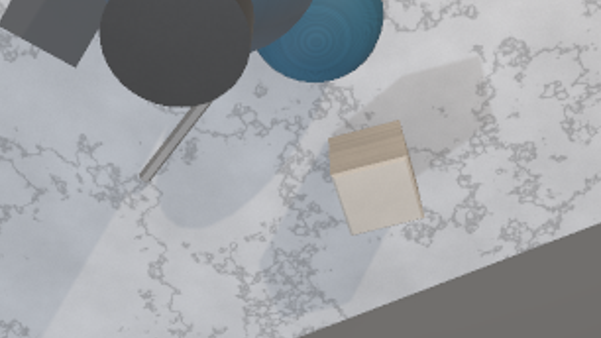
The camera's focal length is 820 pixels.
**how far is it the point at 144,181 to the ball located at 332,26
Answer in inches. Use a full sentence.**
Going straight from the point at 144,181 to the ball located at 332,26 covers 5.7 inches.

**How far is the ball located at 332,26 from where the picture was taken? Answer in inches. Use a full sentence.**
The ball located at 332,26 lies at roughly 12.2 inches from the camera.

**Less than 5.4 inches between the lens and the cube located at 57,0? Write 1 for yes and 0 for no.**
0

